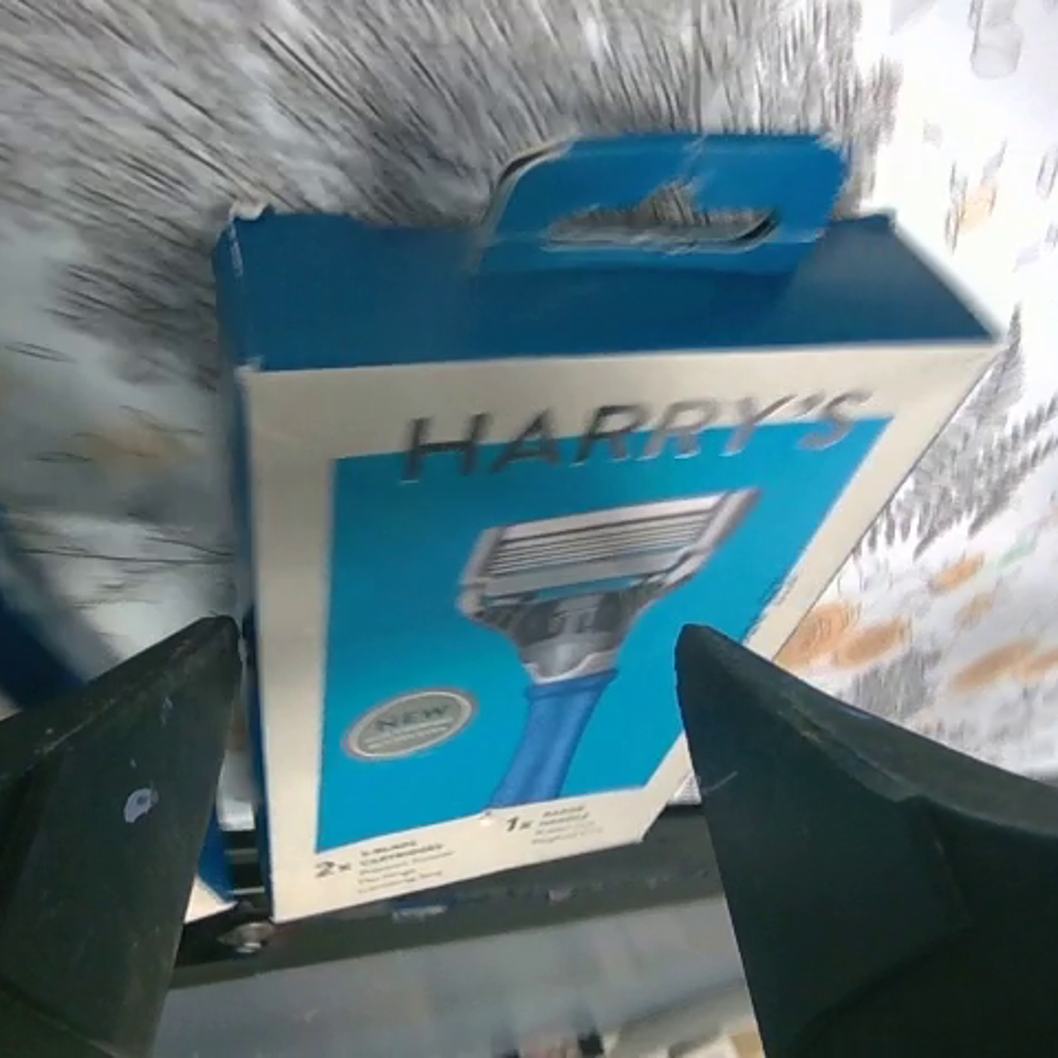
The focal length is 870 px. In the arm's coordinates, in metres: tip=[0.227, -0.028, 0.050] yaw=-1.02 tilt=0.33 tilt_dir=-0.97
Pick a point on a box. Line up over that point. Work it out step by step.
Box: at (580, 424)
Going straight down, the gripper lands at: (455, 641)
Gap right in the image ≈ 0.017 m
Gap up in the image ≈ 0.048 m
Image right, in the arm's axes = (cos(yaw), sin(yaw)) = (cos(-1.02), sin(-1.02)) = (0.523, -0.852)
Image up, in the arm's axes = (-sin(yaw), cos(yaw)) = (0.852, 0.523)
Move = gap right × image right + gap up × image up = 0.017 × (0.523, -0.852) + 0.048 × (0.852, 0.523) = (0.050, 0.011) m
Goal = tip + move = (0.227, -0.028) + (0.050, 0.011) = (0.277, -0.017) m
Distance to move = √(0.050² + 0.011²) = 0.051 m
Lined up before moving (within 0.02 m)? 0.051 ≥ 0.02, so no
